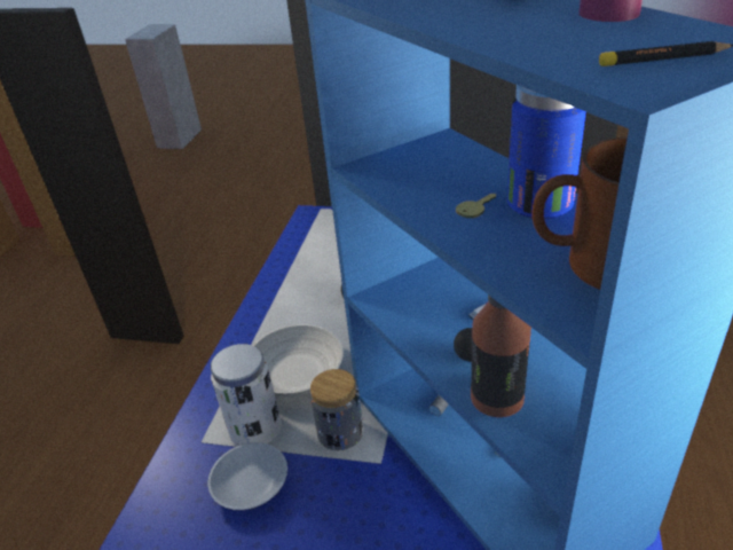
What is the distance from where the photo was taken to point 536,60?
0.431m

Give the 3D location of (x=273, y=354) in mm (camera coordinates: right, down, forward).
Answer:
(-155, 133, 1069)

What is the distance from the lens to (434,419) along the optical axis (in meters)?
0.929

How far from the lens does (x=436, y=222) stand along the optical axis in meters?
0.636

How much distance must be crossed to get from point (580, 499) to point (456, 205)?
304 mm

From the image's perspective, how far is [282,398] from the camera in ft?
3.297

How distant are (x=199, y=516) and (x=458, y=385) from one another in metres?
0.399

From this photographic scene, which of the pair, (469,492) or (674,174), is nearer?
(674,174)

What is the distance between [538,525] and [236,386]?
1.388ft

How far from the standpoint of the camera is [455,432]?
907mm

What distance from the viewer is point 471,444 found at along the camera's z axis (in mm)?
889

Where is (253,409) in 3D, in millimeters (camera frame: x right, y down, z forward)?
(-154, 184, 880)

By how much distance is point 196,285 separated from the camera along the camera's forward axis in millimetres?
2805

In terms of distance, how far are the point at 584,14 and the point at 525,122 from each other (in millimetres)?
104

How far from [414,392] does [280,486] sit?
0.247 meters

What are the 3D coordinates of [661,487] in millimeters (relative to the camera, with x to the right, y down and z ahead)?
(317, 229, 676)

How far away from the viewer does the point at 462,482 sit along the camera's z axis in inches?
33.07

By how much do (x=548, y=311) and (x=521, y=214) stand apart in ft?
0.483

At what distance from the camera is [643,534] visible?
723 millimetres
